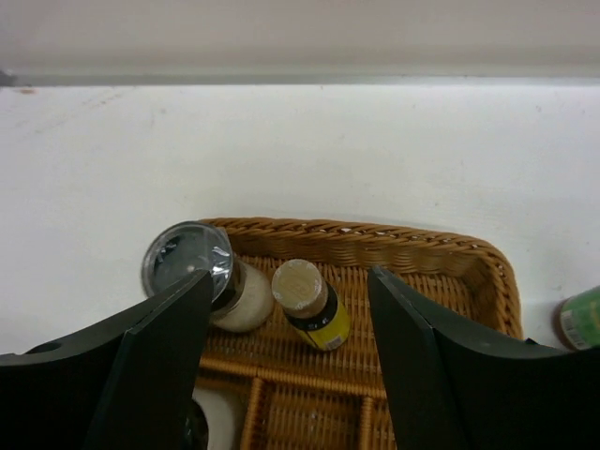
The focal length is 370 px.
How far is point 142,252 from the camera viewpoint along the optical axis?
408 mm

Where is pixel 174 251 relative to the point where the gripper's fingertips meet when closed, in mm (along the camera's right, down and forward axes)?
(-78, -4, 93)

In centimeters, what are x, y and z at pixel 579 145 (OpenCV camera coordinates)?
(29.2, -8.6, 38.2)

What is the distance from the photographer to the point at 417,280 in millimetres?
337

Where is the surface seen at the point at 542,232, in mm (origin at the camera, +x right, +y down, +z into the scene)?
(231, 4, 351)

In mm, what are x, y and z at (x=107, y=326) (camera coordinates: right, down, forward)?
(-46, 24, 87)

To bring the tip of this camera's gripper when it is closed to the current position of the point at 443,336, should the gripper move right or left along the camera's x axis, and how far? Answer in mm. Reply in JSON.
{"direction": "right", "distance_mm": 35}

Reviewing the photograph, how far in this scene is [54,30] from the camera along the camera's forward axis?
1.656 feet

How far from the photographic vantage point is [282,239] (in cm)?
33.3

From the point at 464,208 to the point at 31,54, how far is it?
2.147ft

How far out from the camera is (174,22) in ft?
1.510

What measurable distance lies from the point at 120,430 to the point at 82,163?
0.490 meters

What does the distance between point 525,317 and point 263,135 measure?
1.101 feet

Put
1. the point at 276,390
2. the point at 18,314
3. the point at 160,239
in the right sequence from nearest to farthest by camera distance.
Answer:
the point at 160,239 < the point at 276,390 < the point at 18,314

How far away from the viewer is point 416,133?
41.8 cm

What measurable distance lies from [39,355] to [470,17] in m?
0.469

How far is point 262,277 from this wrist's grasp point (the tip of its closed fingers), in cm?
18.4

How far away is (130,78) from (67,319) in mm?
349

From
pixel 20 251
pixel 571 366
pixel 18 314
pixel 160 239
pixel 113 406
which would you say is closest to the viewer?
pixel 571 366

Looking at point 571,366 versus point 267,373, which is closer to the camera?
point 571,366

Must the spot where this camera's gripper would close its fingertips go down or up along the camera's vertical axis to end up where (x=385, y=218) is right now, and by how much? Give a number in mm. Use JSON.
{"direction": "up", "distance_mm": 29}

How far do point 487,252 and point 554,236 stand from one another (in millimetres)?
112

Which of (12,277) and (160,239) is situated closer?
(160,239)

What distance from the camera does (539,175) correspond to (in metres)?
0.375

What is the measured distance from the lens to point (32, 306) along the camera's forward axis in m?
0.402

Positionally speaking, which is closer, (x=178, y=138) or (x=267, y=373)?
(x=267, y=373)

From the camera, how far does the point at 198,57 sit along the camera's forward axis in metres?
0.508
